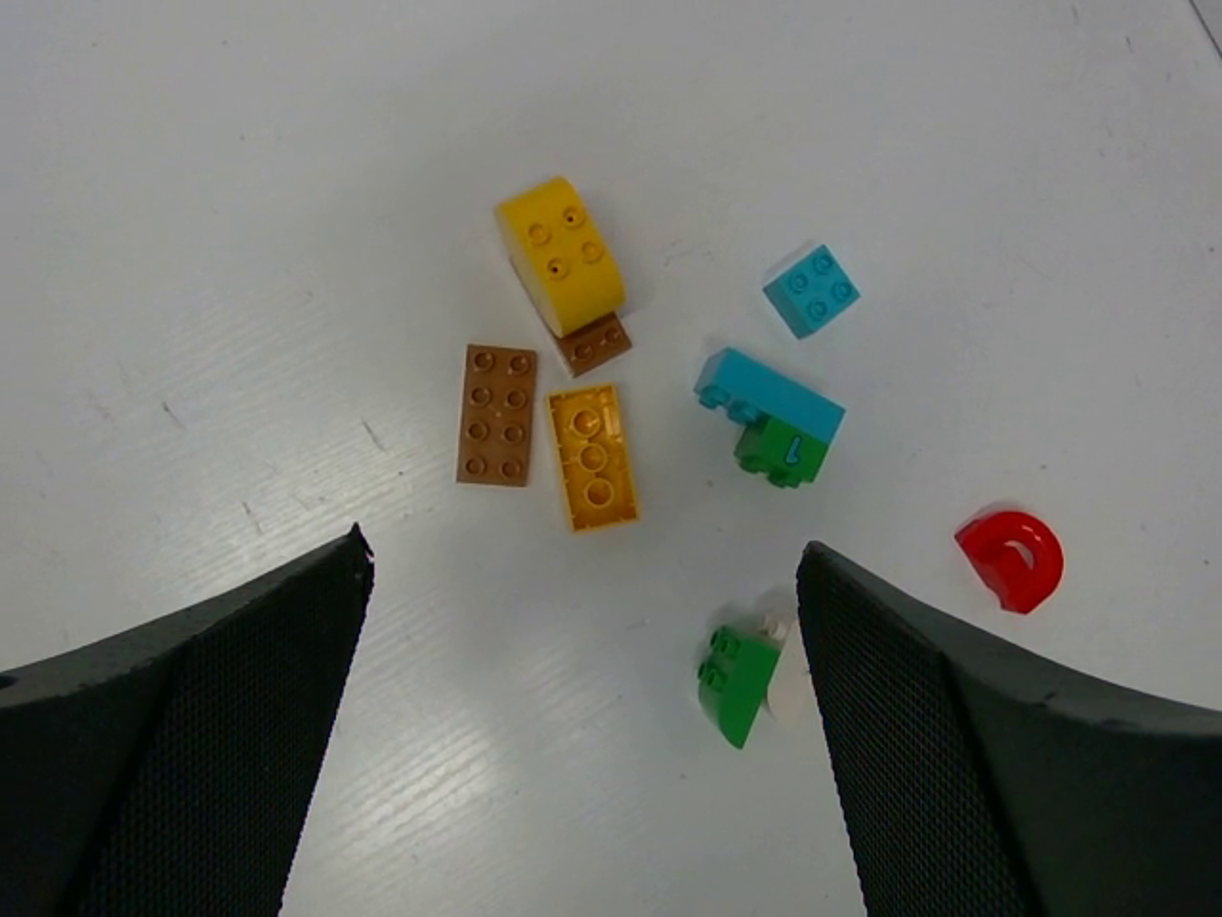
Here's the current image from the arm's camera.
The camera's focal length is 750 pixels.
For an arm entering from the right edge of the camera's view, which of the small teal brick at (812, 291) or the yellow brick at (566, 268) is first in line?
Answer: The small teal brick.
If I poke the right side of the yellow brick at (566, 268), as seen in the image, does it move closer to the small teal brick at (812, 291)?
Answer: No.
